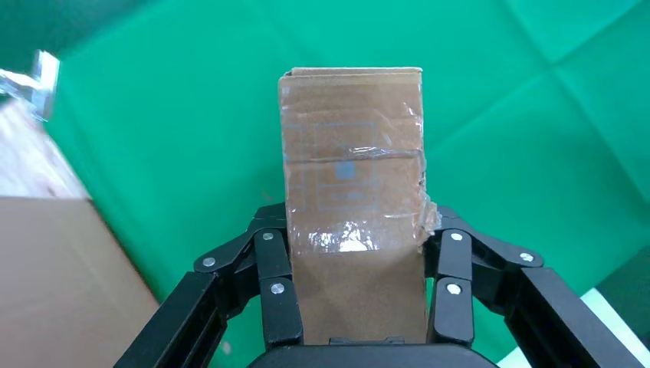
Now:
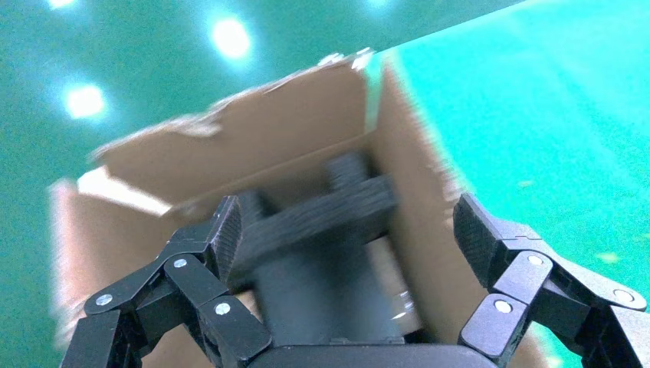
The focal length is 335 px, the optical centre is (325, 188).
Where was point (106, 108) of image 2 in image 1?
out of view
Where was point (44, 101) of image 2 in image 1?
out of view
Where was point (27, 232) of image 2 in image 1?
out of view
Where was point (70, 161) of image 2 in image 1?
out of view
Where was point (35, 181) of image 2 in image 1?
out of view
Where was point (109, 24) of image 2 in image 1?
out of view
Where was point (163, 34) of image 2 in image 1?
out of view
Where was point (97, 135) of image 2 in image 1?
out of view
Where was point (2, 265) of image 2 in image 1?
out of view
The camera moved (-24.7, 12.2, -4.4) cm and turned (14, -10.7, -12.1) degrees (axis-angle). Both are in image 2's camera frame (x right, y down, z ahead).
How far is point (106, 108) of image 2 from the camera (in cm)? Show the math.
In image 1: out of view, so can't triangulate
Depth by eye ~ 47.1 cm
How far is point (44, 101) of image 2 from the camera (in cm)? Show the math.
In image 1: out of view, so can't triangulate
Depth by eye ~ 47.8 cm
